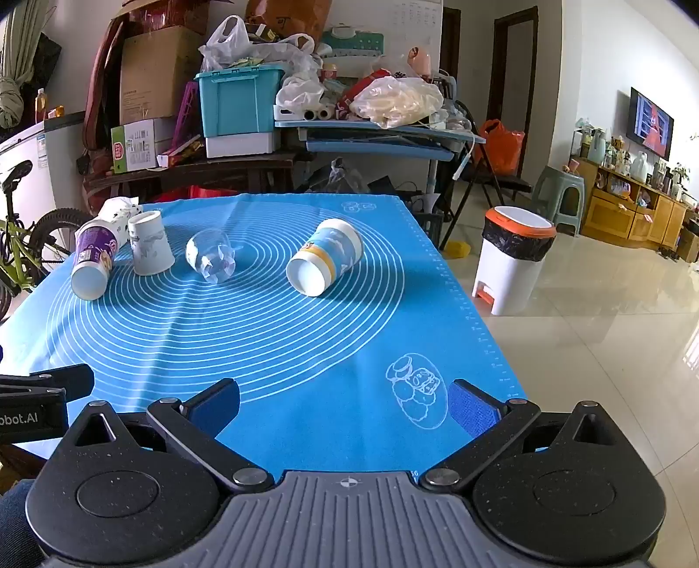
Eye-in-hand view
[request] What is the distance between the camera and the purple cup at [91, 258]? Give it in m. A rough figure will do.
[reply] 0.32 metres
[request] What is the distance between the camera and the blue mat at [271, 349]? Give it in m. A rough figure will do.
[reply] 0.29 metres
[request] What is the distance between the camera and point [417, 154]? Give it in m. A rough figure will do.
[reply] 1.08 metres
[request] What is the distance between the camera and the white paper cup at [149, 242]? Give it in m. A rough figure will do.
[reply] 0.37 metres
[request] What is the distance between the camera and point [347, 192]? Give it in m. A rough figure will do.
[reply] 1.10 metres
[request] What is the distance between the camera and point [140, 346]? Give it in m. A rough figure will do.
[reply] 0.27 metres
